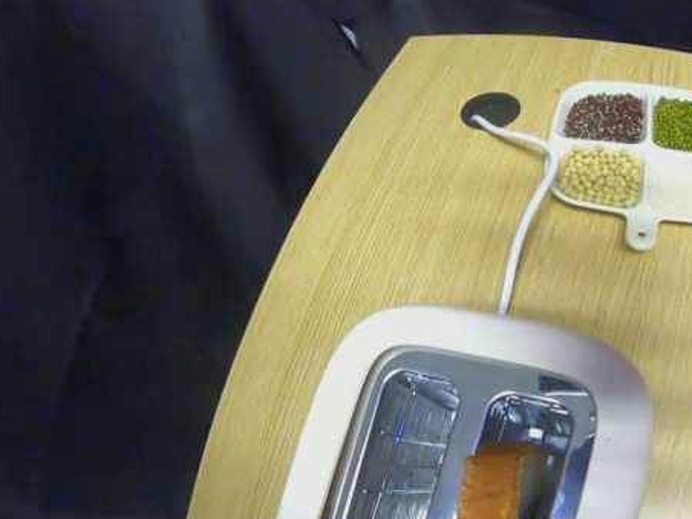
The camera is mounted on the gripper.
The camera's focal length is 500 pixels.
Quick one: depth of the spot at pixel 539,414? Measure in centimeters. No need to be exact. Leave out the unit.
15
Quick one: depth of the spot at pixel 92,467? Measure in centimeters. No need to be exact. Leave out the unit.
60
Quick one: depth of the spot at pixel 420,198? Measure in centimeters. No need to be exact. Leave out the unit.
43
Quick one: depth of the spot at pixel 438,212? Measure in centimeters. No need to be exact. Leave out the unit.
42
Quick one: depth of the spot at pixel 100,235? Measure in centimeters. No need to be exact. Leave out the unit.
66
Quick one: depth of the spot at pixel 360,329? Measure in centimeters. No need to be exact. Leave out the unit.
21
